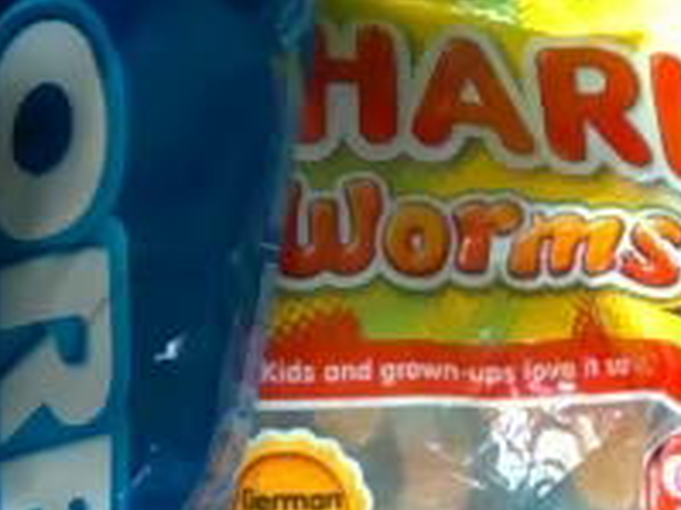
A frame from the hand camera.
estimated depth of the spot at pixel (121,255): 0.137 meters
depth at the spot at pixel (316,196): 0.167 meters
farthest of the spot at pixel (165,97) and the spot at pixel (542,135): the spot at pixel (542,135)
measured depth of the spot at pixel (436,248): 0.168 meters
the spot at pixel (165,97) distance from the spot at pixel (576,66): 0.069 meters
